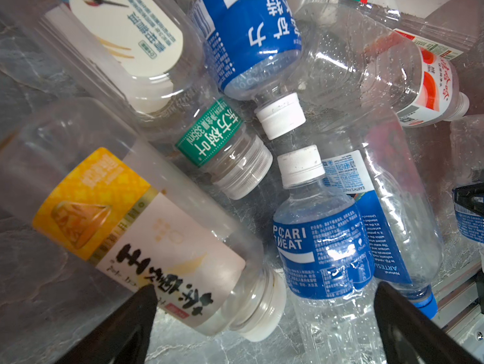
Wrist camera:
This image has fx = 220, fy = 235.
What translation of the gripper, in its own frame, lands the fingertips on the yellow-labelled bottle near (x=116, y=226) (centimeters)?
Answer:
left 6.1cm, up 2.7cm, forward 1.1cm
how far left-right is the blue Pocari bottle near (x=324, y=246) relative to the hand
I need it in centimeters.
Answer:
right 3.7cm
Report the distance the blue Pocari bottle near (x=324, y=246) lies ahead of the fingertips along the gripper's heading. I need it in centimeters.
Answer:
around 3.9cm
